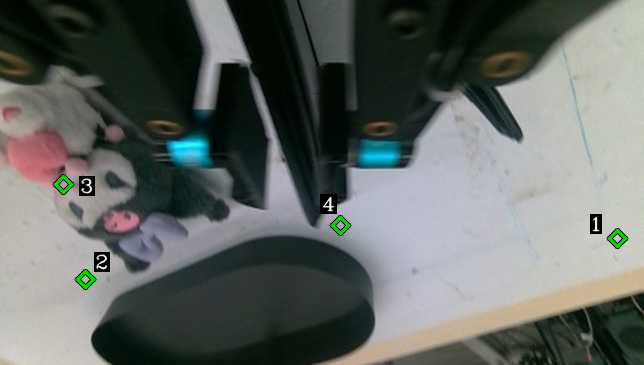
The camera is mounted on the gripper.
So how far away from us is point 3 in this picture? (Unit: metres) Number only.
0.184

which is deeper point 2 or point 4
point 2

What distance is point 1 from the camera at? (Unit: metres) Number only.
0.258

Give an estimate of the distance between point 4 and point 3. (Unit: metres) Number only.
0.181

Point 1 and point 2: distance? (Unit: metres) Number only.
0.464

